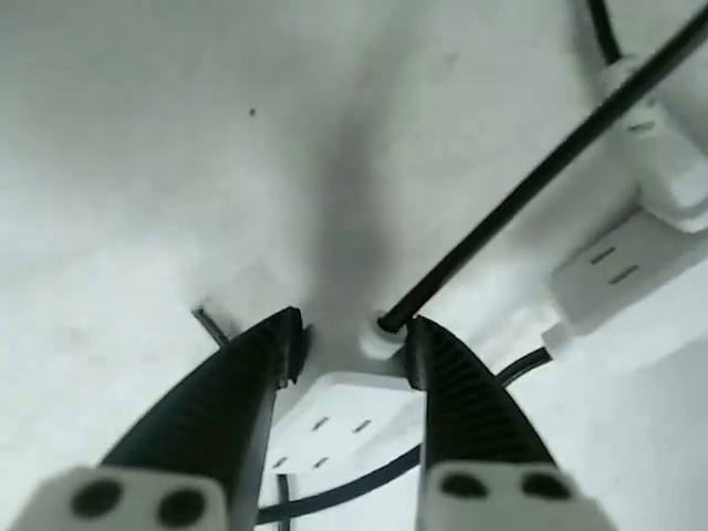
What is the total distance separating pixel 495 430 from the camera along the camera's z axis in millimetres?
90

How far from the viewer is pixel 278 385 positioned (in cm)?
11.1

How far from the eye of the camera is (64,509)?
0.067m

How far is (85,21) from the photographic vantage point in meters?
0.105

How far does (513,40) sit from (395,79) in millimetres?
27

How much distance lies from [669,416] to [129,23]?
0.198 m

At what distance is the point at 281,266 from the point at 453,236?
47 mm

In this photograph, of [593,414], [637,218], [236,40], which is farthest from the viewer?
[593,414]

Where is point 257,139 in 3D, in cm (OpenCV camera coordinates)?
(-2.1, -2.8, 11.9)

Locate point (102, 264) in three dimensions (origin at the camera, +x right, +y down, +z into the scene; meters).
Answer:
(-0.064, 0.002, 0.131)

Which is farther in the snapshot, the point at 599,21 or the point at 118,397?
the point at 118,397

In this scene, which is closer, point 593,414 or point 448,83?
point 448,83

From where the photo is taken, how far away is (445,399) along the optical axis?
3.89 inches

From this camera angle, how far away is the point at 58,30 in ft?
0.344

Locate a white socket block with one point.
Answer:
(329,429)

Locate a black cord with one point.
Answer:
[530, 184]

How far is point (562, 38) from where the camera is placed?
113mm

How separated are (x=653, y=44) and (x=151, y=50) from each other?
112 mm

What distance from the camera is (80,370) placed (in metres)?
0.147
